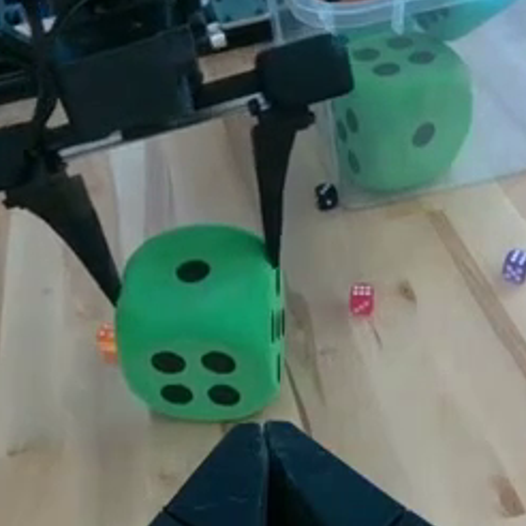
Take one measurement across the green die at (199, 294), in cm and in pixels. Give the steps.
Physical size ≈ 10.3 cm
Edge pixels: (199, 225), (199, 420)
Size in pixels = 420 - 225 = 195 px
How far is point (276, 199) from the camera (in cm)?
33.5
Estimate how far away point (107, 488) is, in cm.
36.7
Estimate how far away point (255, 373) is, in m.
0.344
